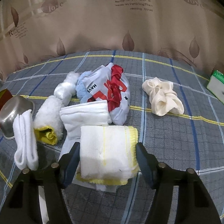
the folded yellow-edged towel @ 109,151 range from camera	10.7 cm
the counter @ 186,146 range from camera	13.7 cm
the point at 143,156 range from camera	8.7 cm
